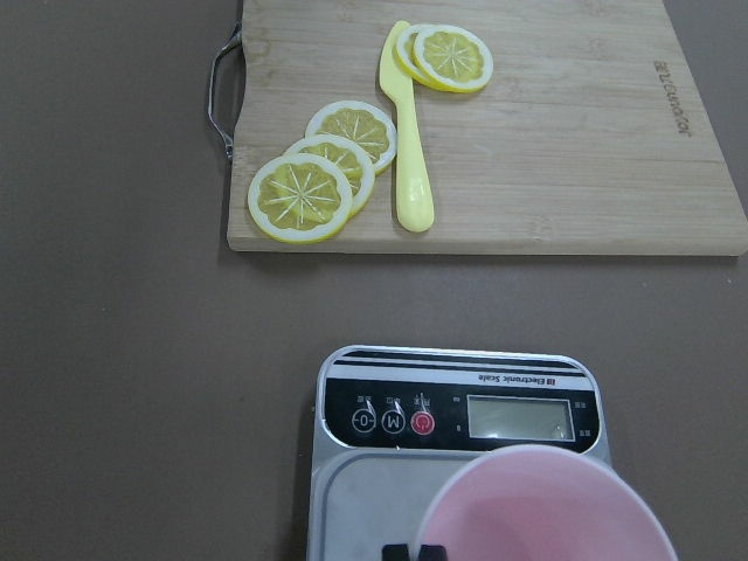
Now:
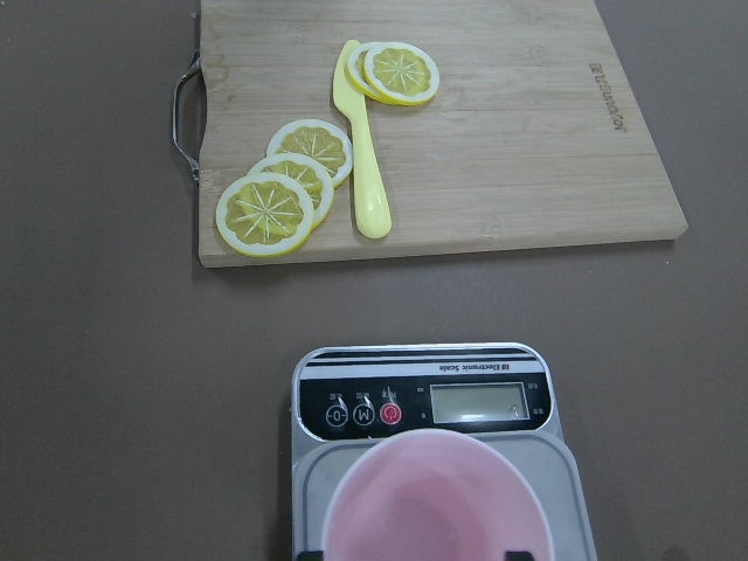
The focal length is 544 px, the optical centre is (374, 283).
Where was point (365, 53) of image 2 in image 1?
[415, 35]
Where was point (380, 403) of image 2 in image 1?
[412, 411]
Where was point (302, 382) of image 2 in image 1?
[328, 381]
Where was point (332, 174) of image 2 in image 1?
[374, 160]
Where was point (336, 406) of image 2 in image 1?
[363, 409]
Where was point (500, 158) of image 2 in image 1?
[554, 155]
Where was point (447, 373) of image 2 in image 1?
[486, 383]
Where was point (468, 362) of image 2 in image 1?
[510, 374]
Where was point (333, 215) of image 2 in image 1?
[373, 204]
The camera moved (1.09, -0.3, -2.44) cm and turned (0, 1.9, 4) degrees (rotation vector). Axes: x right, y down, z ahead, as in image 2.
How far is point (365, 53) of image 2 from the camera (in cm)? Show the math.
In image 1: (415, 35)
Lens distortion: small
With the camera's turn undone = (415, 35) rotated by (0, -1.9, -4) degrees = (380, 34)
Shift in y = 34 - 53 = -19 px
Pixels from centre = 34 - 283 = -249 px
Depth = (focal length * move down - pixels from centre * move ahead) / shift = (544 * (-0.3) - (-249) * (-2.44)) / (-19) = (-163.2 - 607.56) / (-19) = -770.76 / (-19) = 40.6 cm
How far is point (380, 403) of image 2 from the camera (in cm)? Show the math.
In image 1: (412, 411)
Lens distortion: small
With the camera's turn undone = (412, 411) rotated by (0, -1.9, -4) degrees = (403, 408)
Shift in x = 403 - 380 = 23 px
Pixels from centre = 403 - 374 = 29 px
Depth = (focal length * move right - pixels from centre * move ahead) / shift = (544 * 1.09 - 29 * (-2.44)) / 23 = (592.96 - (-70.76)) / 23 = 663.72 / 23 = 28.9 cm
